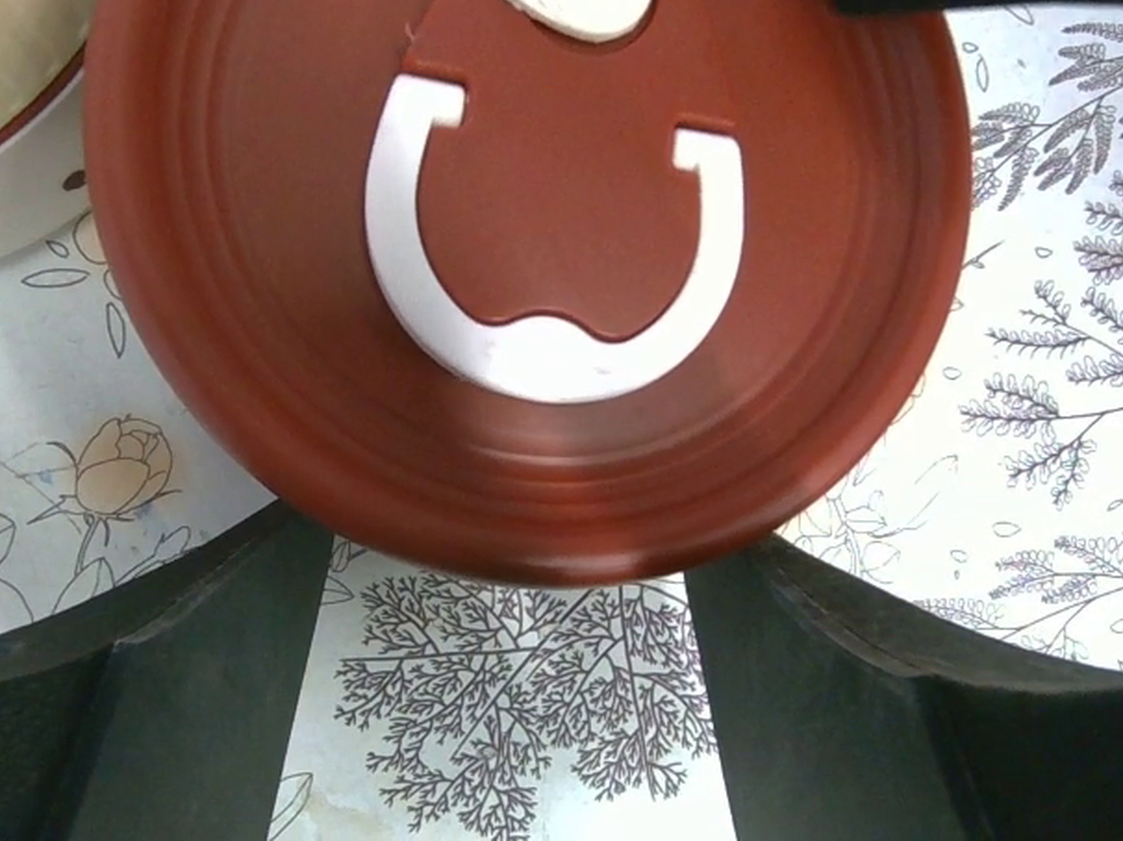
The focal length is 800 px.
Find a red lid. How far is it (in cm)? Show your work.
Position in the image: (534, 267)
Endpoints: (113, 268), (958, 268)
Size in the image = 958 - 113 = 845 px
True size ≈ 10.5 cm
Depth = focal length * true size / size in the image = 800 * 10.5 / 845 = 9.9 cm
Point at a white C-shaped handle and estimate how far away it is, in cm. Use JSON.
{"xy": [534, 358], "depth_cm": 9.5}
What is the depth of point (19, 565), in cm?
14.2
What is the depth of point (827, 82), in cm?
10.6
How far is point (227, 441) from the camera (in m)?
0.091
